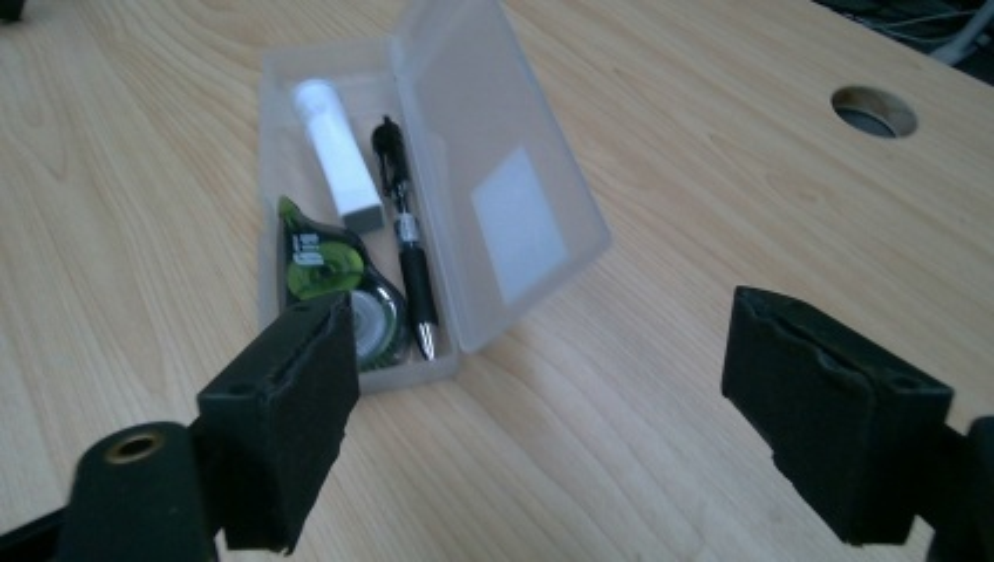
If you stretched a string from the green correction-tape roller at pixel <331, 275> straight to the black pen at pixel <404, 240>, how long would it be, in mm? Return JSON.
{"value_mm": 35}

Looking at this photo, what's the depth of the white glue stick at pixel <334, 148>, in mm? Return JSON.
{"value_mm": 241}

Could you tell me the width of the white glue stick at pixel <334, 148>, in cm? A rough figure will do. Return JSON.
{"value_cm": 2}

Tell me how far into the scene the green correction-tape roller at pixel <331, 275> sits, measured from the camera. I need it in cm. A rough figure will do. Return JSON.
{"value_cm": 21}

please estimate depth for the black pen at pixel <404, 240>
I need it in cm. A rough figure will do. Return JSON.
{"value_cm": 23}

